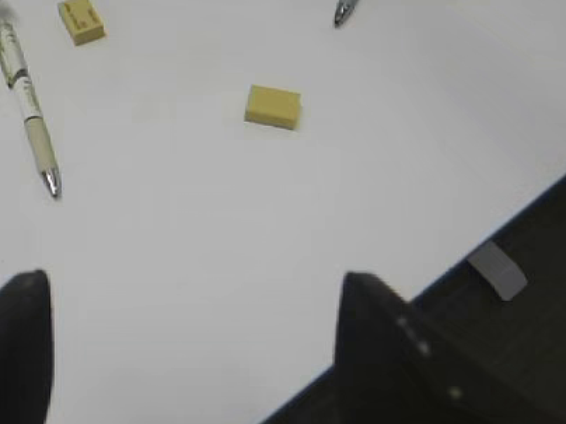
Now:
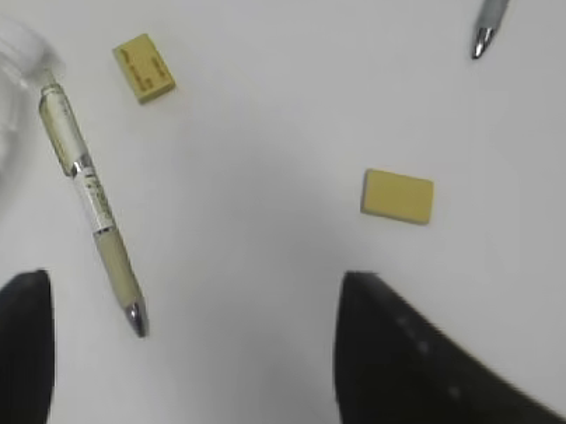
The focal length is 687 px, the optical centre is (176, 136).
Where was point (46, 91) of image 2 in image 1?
[1, 28]
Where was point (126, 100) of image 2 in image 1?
[64, 41]
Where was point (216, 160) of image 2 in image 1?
[132, 81]
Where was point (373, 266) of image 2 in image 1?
[253, 155]
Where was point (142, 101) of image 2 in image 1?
[77, 42]
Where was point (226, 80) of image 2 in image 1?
[145, 32]
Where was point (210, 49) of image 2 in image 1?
[135, 13]
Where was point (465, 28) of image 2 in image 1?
[329, 8]
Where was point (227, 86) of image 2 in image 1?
[146, 35]
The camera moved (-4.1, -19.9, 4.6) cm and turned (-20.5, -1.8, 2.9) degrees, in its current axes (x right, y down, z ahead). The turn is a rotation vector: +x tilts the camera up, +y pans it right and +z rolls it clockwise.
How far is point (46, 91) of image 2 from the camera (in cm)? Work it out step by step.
Same point in image 1: (1, 28)
Lens distortion: small
With the camera's turn undone = (1, 28) rotated by (20.5, 1.8, -2.9) degrees = (-10, -239)
Parallax in y = -239 - 91 = -330 px
Pixels from centre = -239 - 136 = -375 px
Depth = (focal length * move down - pixels from centre * move ahead) / parallax = (687 * (-19.9) - (-375) * 4.6) / (-330) = (-13671.3 - (-1725)) / (-330) = -11946.3 / (-330) = 36.2 cm
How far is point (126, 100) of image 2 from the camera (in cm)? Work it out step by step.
Same point in image 1: (64, 41)
Lens distortion: small
With the camera's turn undone = (64, 41) rotated by (20.5, 1.8, -2.9) degrees = (62, -227)
Parallax in y = -227 - 100 = -327 px
Pixels from centre = -227 - 136 = -363 px
Depth = (focal length * move down - pixels from centre * move ahead) / parallax = (687 * (-19.9) - (-363) * 4.6) / (-327) = (-13671.3 - (-1669.8)) / (-327) = -12001.5 / (-327) = 36.7 cm
